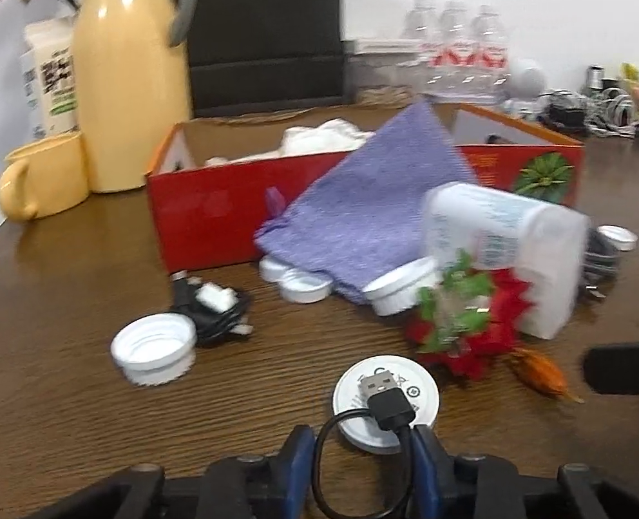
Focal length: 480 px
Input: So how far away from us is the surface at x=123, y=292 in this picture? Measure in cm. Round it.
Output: ~31 centimetres
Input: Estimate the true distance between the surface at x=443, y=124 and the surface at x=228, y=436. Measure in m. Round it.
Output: ~0.47 metres
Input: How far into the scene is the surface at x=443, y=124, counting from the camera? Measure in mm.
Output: ~544 millimetres
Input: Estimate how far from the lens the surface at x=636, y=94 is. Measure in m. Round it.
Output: ~0.82 metres
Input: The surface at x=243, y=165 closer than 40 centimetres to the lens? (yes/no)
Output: Yes
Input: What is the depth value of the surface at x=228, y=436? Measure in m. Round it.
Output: ~0.19 metres
